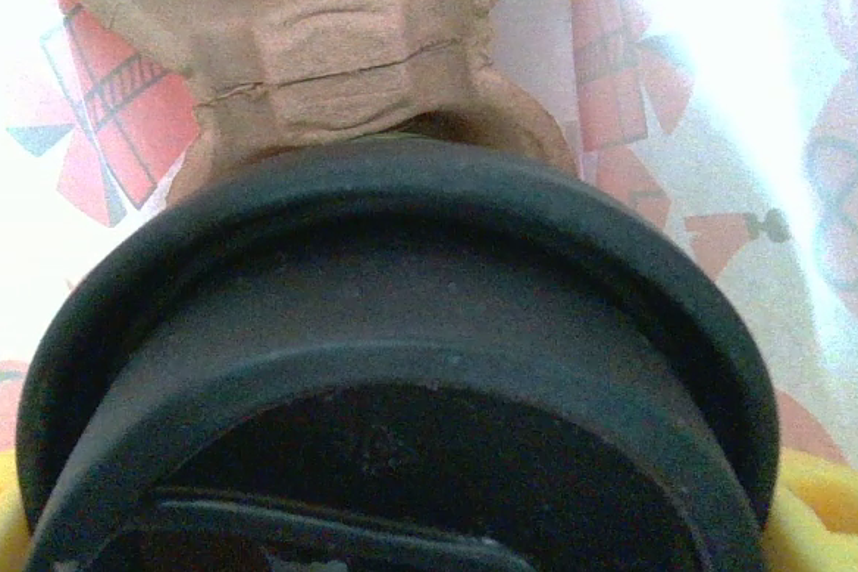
Query: Quick one: fingertip distance to the takeout coffee at [393, 375]? Write numbers in words.
Result: two inches
